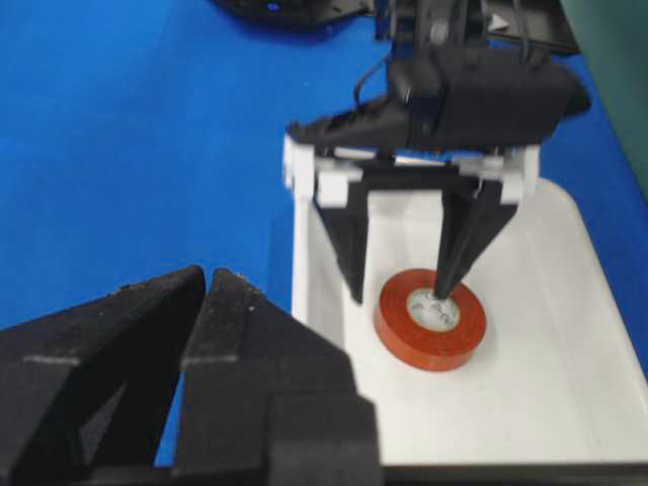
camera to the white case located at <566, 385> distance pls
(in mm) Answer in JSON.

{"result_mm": 432}

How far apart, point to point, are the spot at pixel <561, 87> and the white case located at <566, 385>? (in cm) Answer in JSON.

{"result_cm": 21.4}

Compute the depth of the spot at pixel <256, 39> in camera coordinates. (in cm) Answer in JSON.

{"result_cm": 65.7}

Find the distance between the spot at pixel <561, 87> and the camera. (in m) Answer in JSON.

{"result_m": 0.304}

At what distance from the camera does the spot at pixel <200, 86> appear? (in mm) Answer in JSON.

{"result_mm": 589}

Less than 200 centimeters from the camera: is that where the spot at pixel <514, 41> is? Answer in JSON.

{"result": true}

